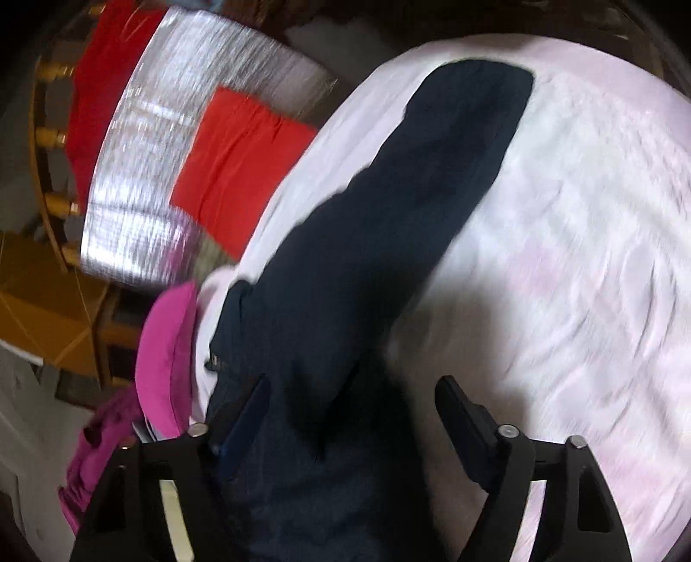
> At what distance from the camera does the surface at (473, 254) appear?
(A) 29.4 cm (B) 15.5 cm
B
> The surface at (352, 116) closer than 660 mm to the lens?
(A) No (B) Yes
B
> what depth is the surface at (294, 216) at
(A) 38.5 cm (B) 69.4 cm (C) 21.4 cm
A
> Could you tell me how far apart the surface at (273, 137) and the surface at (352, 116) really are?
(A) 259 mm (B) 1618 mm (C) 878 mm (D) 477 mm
A
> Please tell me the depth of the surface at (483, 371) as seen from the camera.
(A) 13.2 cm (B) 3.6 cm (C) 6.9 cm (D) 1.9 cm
A
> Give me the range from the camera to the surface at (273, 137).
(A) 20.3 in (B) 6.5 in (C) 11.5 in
A
